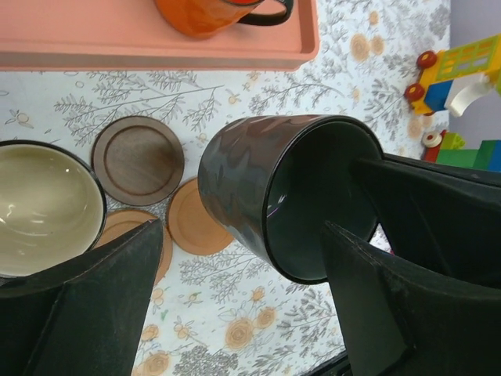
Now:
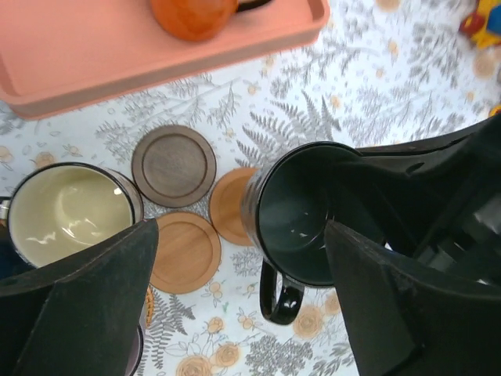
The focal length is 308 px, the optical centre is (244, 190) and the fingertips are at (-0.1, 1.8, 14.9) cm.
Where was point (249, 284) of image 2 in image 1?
[192, 293]
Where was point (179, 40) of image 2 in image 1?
[176, 31]
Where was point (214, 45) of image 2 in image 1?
[210, 47]
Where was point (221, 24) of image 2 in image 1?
[224, 30]
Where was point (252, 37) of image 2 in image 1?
[246, 50]
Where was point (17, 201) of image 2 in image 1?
out of view
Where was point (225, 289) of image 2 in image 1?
[167, 296]
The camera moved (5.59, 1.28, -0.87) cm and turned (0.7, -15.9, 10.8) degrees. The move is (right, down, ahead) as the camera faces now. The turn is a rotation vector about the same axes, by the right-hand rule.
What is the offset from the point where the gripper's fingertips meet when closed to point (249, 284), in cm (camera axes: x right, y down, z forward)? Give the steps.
Match in image 1: (192, 293)
Lens distortion: small
Corrected for the turn = (192, 293) rotated by (-0.7, 15.9, -10.8) degrees = (298, 297)
Parallax in x = 298 − 249 = 49 px
Pixels from centre = 298 − 244 = 54 px
Depth = (focal length × move right − pixels from centre × move ahead) / parallax = (308 × 5.59 − 54 × (-0.87)) / 49 = (1721.72 − (-46.98)) / 49 = 1768.7 / 49 = 36.1 cm
Right of the camera = (x − centre x) × depth / focal length = (249 − 244) × 36.1 / 308 = 0.6 cm
Down from the camera = (y − centre y) × depth / focal length = (284 − 190) × 36.1 / 308 = 11.0 cm
From the fingertips = (right, down, depth) − fingertips = (0.6, 11.0, 36.1) − (-0.1, 1.8, 14.9) = (0.7, 9.2, 21.2) cm
Between the fingers? no
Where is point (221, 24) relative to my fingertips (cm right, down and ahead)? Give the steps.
Match in image 1: (224, 30)
Lens distortion: small
Corrected for the turn = (224, 30) rotated by (-0.7, 15.9, -10.8) degrees = (280, 32)
Parallax in x = 280 − 221 = 59 px
Pixels from centre = 280 − 244 = 36 px
Depth = (focal length × move right − pixels from centre × move ahead) / parallax = (308 × 5.59 − 36 × (-0.87)) / 59 = (1721.72 − (-31.32)) / 59 = 1753.04 / 59 = 29.7 cm
Right of the camera ≈ -2.2 cm
Down from the camera ≈ -16.2 cm
From the fingertips = (right, down, depth) − fingertips = (-2.2, -16.2, 29.7) − (-0.1, 1.8, 14.9) = (-2.1, -18.0, 14.8) cm
Between the fingers? no
